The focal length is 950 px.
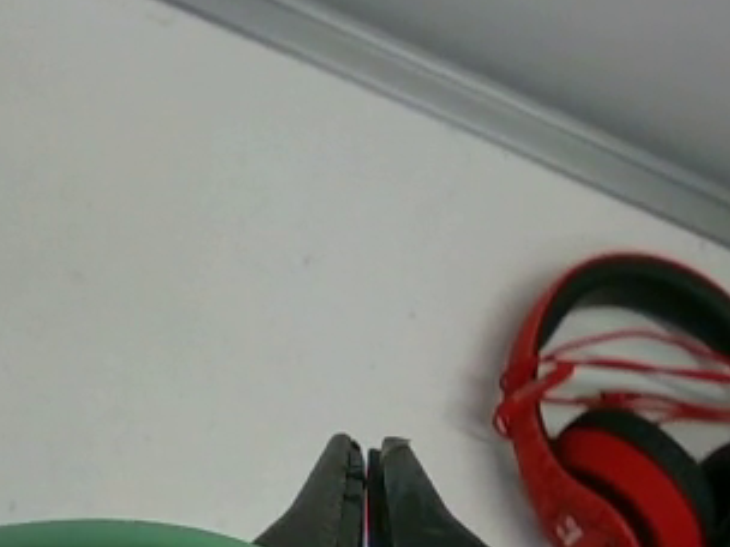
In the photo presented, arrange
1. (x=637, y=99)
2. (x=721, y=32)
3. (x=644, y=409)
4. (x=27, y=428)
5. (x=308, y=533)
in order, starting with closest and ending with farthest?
(x=308, y=533) < (x=27, y=428) < (x=644, y=409) < (x=721, y=32) < (x=637, y=99)

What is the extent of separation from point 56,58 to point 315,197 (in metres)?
0.148

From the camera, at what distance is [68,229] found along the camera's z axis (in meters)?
0.450

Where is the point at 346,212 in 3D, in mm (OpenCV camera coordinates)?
(-9, -32, 503)

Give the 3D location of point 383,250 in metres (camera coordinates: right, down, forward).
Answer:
(0.010, -0.012, 0.502)

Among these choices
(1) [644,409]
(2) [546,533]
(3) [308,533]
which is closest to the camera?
(3) [308,533]

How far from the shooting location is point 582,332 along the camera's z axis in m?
0.500

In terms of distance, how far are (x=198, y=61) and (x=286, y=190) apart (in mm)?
86

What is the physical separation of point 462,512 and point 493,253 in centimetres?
14.6

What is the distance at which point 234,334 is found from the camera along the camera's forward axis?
45.6cm

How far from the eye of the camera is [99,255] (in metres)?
0.450

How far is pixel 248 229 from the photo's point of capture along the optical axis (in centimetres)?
48.1

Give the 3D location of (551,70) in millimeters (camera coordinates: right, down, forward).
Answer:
(115, -125, 587)

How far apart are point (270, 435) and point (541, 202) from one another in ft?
0.710

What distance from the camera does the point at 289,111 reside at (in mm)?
517

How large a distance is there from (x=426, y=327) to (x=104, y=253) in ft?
0.543

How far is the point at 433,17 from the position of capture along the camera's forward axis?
575mm

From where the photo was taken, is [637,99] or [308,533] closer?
[308,533]

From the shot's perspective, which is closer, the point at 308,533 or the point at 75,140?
the point at 308,533

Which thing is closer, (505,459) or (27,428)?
(27,428)

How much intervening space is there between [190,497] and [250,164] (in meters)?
0.176

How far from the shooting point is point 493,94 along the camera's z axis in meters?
0.589

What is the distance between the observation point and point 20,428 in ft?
1.338
